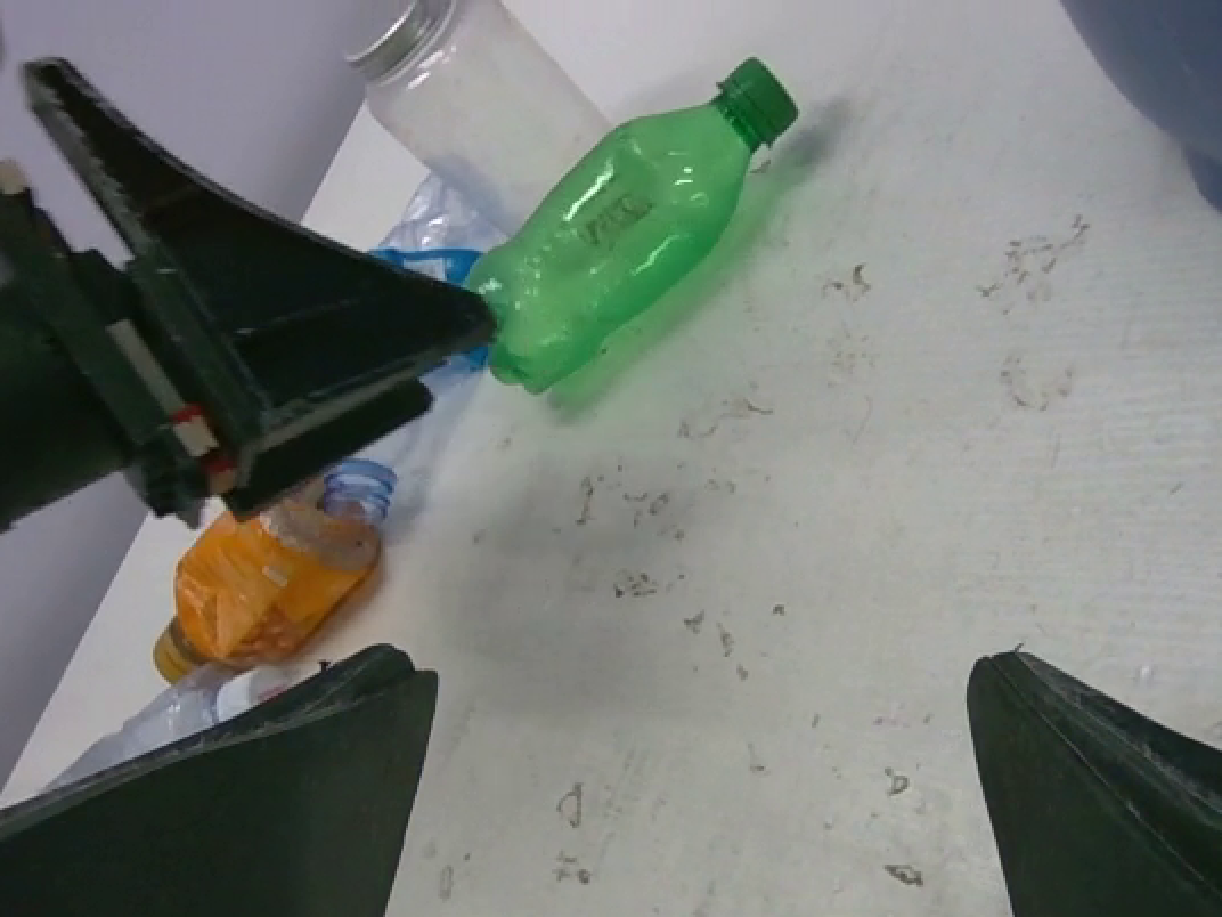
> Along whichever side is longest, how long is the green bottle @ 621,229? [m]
Somewhere around 0.156m.
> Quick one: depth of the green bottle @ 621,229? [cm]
Roughly 36.8cm.
